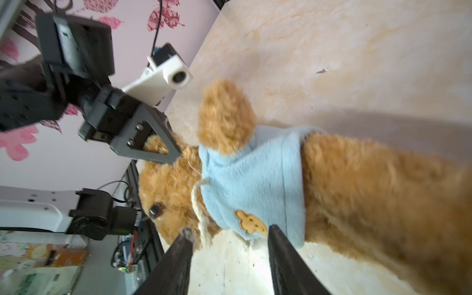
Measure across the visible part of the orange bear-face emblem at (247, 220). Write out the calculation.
Actual size ~ 2.9 cm
Edge pixels: (237, 210), (263, 235)
Size in the image = sqrt((263 - 237)**2 + (235 - 210)**2) = 36 px
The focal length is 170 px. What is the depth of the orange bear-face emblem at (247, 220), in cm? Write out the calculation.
Depth = focal length * actual size / size in the image = 170 * 2.9 / 36 = 13.7 cm
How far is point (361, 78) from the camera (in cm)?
21.2
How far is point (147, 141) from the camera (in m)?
0.208
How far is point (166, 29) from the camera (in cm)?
63.7
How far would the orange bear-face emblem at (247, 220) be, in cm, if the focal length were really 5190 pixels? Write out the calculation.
Depth = focal length * actual size / size in the image = 5190 * 2.9 / 36 = 418.1 cm
